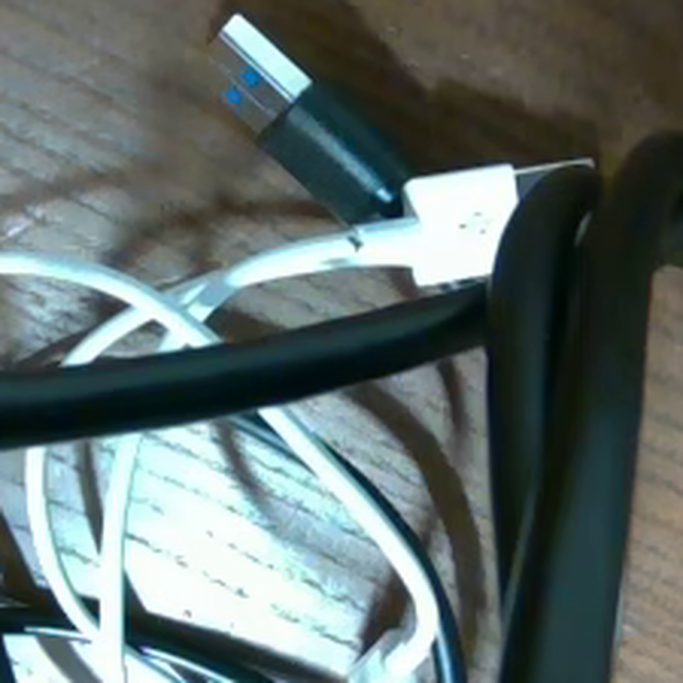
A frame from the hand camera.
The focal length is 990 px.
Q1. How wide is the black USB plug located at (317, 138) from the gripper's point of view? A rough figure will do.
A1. 1 cm

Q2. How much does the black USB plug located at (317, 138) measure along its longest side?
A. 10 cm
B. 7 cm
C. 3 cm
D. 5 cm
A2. C

